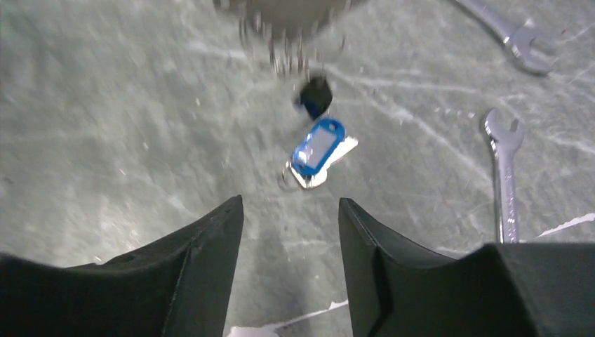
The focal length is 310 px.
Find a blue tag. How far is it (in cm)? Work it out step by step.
Position in the image: (325, 137)
Endpoints: (306, 137), (330, 155)
Apparent size = √((330 − 306)² + (155 − 137)²) = 30 px
Real size ≈ 2.0 cm
Distance = focal length × real size ÷ apparent size = 310 × 2.0 ÷ 30 = 20.7 cm
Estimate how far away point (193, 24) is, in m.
0.228
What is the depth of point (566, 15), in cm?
30.4
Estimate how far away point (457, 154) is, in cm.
22.8
